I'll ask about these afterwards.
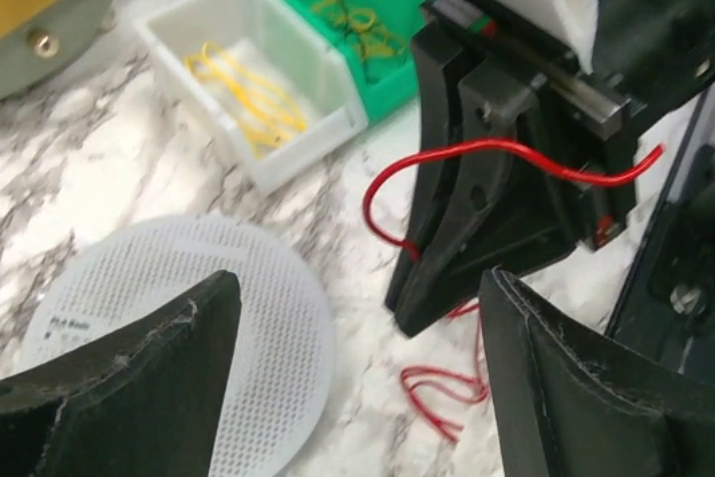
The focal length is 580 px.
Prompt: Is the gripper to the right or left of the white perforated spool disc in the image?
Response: Right

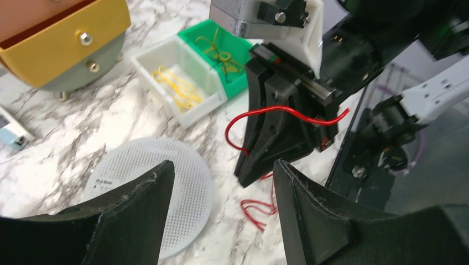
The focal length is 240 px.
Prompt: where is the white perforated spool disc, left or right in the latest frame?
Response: Left

